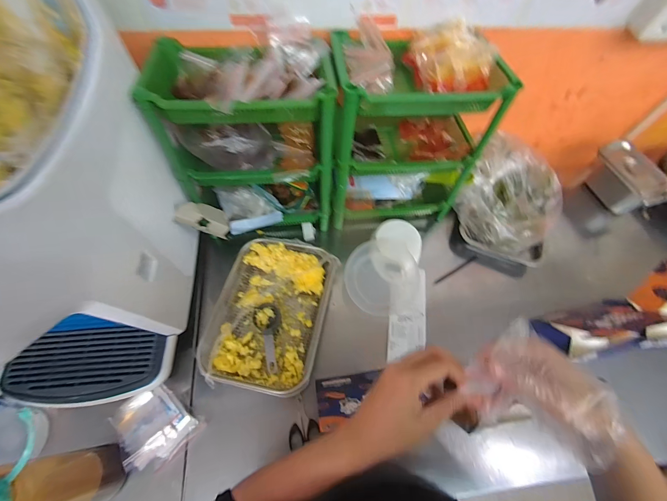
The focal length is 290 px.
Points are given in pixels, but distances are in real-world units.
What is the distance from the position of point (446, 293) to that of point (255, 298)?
0.457 m

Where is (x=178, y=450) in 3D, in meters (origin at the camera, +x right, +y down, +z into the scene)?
(-0.265, 0.342, 0.493)

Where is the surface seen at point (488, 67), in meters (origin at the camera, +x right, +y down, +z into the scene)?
(0.269, -0.316, 0.498)

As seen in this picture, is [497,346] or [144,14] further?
[144,14]

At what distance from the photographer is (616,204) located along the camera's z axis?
76.5cm

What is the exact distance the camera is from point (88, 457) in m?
0.433

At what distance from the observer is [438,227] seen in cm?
78.6

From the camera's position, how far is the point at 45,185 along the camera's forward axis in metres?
0.264

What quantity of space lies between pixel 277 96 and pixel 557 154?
0.957m

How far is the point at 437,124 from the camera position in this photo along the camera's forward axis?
2.215 ft

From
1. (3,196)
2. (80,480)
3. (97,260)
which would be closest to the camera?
(3,196)

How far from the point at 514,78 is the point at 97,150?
61.5 centimetres

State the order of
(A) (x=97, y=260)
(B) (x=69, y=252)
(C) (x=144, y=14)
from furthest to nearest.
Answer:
(C) (x=144, y=14)
(A) (x=97, y=260)
(B) (x=69, y=252)

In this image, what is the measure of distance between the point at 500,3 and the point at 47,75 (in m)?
0.678

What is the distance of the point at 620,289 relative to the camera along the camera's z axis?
0.857 metres

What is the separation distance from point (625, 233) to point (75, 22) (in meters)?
1.246

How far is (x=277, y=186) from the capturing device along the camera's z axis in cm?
70.2

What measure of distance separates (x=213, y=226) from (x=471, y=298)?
1.977 feet

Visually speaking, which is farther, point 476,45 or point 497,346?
point 476,45

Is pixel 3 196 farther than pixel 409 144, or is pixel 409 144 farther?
pixel 409 144

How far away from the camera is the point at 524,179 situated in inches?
28.20

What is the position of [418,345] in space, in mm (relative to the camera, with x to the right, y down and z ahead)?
(177, 196, 595)

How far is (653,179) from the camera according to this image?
2.326 feet
